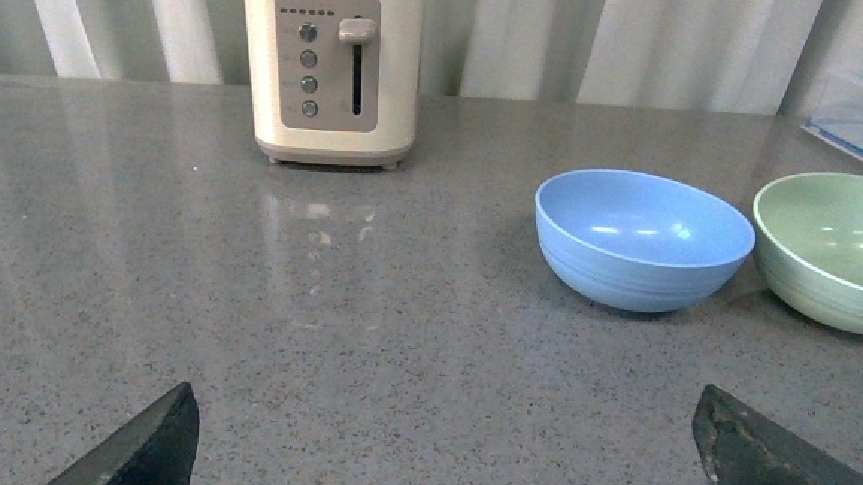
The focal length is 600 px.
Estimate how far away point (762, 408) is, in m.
0.316
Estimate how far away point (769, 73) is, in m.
0.755
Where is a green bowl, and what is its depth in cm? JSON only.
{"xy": [827, 248], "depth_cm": 43.6}
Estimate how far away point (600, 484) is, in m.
0.269
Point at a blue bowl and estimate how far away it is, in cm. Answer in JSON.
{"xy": [635, 241], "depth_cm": 43.3}
